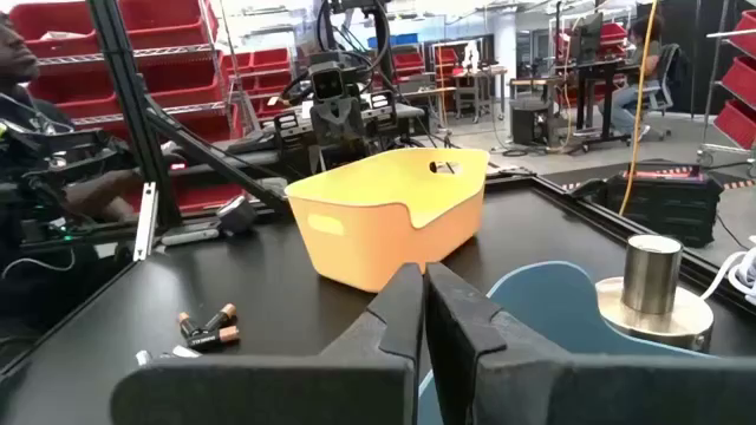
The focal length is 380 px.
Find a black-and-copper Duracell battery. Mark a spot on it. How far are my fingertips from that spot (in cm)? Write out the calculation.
Where the fingertips would meet: at (416, 279), depth ≈ 10.9 cm
Black-and-copper Duracell battery: at (221, 318), depth ≈ 43.3 cm
Forward = object depth - fingertip depth = 43.3 - 10.9 = 32.4 cm
Right of the fingertips ≈ -19.1 cm
Down from the fingertips ≈ 10.0 cm
Distance = √(forward² + right² + down²) = √(32.4² + (-19.1)² + 10.0²) = 38.9 cm
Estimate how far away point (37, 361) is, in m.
0.410
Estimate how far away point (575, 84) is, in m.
3.855
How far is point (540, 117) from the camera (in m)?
4.008
